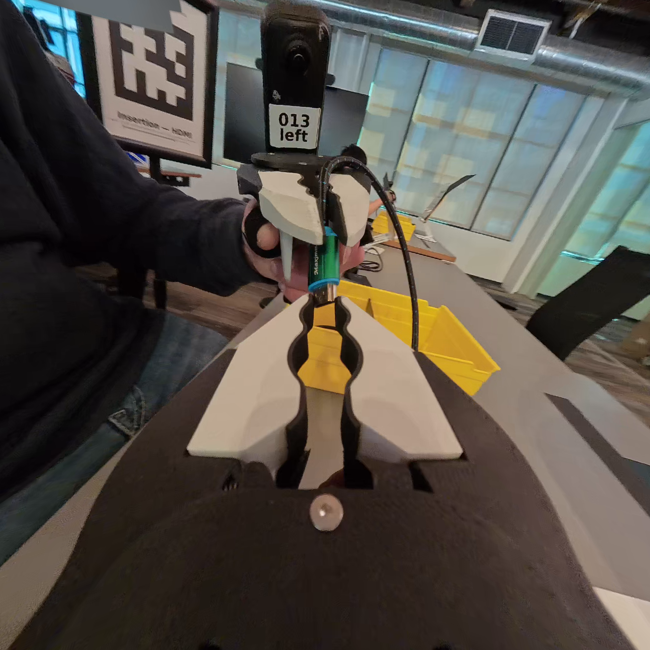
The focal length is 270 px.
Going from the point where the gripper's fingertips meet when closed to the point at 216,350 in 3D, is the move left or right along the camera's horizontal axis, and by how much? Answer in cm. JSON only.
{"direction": "left", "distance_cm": 17.1}

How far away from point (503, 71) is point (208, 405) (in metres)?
5.78

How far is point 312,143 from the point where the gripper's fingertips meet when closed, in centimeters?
15.8

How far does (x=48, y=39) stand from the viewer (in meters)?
3.35

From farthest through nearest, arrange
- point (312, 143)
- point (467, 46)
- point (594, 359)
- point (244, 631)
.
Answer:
point (467, 46)
point (594, 359)
point (312, 143)
point (244, 631)

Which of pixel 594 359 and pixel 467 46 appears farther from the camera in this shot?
pixel 467 46

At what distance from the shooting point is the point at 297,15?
16.6cm

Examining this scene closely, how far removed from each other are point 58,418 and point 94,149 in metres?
0.28

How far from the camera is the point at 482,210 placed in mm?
4625

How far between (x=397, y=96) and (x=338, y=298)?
17.909ft

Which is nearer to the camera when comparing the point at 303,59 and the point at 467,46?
the point at 303,59

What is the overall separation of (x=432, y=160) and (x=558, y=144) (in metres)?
1.79

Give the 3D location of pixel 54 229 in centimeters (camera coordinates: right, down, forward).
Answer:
(-26.2, -9.3, 26.4)

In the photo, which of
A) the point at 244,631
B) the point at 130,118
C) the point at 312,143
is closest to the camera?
the point at 244,631

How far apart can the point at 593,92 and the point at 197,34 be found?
18.701 feet

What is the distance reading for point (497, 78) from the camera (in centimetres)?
391.8

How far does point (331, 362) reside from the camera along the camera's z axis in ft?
1.18

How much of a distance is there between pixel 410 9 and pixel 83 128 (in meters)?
4.71

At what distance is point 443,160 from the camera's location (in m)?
4.43

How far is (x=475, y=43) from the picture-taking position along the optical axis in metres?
3.24

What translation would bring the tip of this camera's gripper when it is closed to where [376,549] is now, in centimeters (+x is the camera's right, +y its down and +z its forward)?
(0.8, 5.2, -10.7)

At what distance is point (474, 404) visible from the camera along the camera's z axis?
2.98 inches

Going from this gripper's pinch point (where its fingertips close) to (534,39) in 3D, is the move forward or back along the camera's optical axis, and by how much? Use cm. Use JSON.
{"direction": "forward", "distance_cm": 288.9}

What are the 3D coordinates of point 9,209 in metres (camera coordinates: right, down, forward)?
(-0.254, -0.093, 0.220)

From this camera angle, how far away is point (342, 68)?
392.5 centimetres

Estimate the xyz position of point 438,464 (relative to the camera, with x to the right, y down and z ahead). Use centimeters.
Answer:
(2.6, 3.2, 6.2)

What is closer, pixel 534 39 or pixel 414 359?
pixel 414 359
